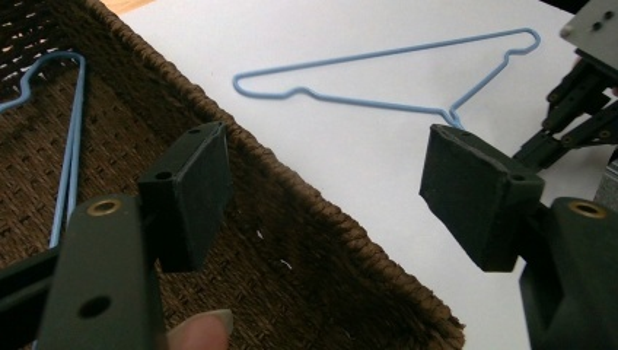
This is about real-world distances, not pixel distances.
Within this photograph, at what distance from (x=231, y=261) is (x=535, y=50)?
43.9 centimetres

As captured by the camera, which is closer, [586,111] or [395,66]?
[586,111]

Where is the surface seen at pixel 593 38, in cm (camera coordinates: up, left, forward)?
(8.9, -18.5, 20.4)

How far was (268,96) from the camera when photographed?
1.026 feet

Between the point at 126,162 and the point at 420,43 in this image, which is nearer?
the point at 126,162

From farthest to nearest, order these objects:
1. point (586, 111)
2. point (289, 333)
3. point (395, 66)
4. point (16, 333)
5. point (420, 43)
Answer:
point (420, 43)
point (395, 66)
point (586, 111)
point (289, 333)
point (16, 333)

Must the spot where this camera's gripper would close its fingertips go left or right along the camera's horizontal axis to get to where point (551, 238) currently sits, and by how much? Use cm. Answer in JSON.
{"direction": "right", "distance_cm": 4.8}

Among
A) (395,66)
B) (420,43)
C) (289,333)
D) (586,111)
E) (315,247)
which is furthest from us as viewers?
(420,43)

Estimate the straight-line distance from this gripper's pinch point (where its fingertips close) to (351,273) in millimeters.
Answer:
50

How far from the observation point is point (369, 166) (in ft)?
0.92

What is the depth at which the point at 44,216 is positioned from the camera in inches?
8.90

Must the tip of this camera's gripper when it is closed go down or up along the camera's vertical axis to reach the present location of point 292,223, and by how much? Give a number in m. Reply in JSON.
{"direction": "down", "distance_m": 0.028}

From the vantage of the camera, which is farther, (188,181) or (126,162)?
(126,162)

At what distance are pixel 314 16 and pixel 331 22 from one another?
2.3 centimetres

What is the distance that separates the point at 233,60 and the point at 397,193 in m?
0.22

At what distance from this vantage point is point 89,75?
0.30 meters

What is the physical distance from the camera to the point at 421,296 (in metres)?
0.11

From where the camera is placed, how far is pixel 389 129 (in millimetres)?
306

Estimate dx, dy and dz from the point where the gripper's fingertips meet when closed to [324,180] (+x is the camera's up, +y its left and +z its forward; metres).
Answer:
(-0.009, -0.008, 0.160)

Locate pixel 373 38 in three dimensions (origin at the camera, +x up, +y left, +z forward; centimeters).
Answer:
(16.4, -7.8, 37.9)

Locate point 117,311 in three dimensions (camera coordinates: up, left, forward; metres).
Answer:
(-0.022, 0.030, 0.050)

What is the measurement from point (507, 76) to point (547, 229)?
0.36 metres

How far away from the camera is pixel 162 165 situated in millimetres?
82

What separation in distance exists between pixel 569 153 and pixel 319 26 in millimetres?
300

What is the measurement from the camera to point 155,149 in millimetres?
264

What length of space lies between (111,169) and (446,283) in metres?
0.27

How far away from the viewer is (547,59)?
38.7 cm
